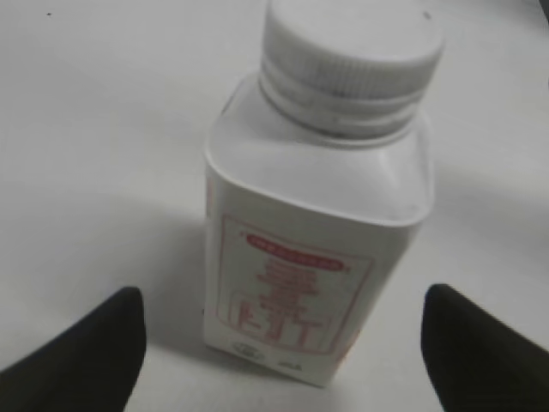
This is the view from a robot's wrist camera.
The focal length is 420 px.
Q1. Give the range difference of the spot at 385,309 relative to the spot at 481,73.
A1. My estimate is -14.6 centimetres.

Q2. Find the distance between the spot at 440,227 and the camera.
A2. Estimated at 21.2 centimetres.

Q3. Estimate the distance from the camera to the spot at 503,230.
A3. That's 22.2 centimetres.

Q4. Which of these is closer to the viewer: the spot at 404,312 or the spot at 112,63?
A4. That's the spot at 404,312.

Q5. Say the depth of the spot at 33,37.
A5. It's about 24.1 centimetres away.

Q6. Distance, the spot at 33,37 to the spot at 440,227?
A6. My estimate is 24.6 centimetres.

